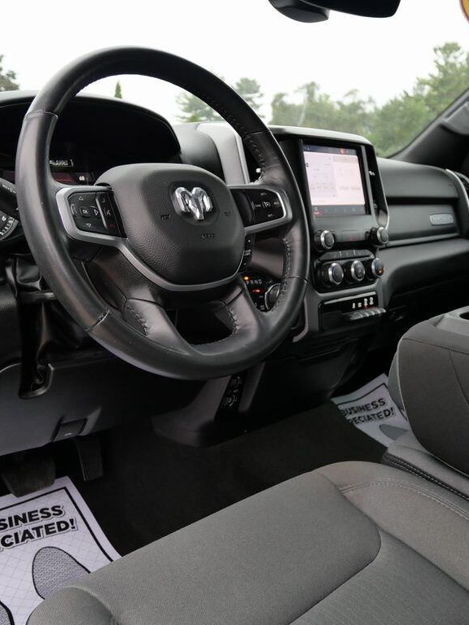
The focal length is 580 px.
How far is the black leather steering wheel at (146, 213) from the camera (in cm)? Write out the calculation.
Endpoints: (162, 51), (162, 376)
True size: about 38.3 cm
Size in the image = 376 - 51 = 325 px
Distance = focal length * true size / size in the image = 580 * 38.3 / 325 = 68.4 cm
